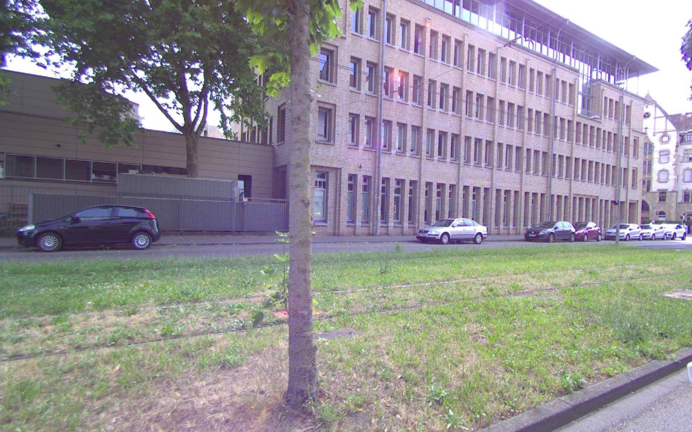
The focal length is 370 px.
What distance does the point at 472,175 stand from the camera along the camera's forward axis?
2821 centimetres

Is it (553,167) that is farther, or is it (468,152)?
(553,167)

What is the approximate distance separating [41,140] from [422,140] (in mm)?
21025

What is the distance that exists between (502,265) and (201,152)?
673 inches

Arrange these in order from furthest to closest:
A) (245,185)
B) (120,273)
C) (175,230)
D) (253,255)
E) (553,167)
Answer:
(553,167) → (245,185) → (175,230) → (253,255) → (120,273)

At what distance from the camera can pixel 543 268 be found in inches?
393

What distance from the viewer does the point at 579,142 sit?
117 feet

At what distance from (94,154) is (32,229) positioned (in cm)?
839

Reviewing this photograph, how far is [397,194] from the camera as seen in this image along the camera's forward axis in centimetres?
2496

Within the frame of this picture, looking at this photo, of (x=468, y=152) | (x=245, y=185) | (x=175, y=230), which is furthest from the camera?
(x=468, y=152)

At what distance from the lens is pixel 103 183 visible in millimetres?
18551

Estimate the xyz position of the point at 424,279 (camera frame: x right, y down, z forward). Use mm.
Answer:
(1660, 1279, 7853)

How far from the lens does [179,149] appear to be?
20347mm

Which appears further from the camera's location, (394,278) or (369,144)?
(369,144)

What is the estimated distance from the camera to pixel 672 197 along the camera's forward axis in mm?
68654

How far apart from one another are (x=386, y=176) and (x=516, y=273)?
51.6 ft

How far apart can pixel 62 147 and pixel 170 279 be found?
1559 centimetres

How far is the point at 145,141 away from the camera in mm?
19439

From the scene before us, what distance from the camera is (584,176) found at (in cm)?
3722

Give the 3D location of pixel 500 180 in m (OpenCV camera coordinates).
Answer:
(12.46, -2.71, 29.99)

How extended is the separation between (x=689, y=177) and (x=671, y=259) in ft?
239

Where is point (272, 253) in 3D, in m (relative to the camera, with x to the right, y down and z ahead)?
(-0.53, 0.26, 2.71)

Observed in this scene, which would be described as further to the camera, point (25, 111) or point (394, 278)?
point (25, 111)
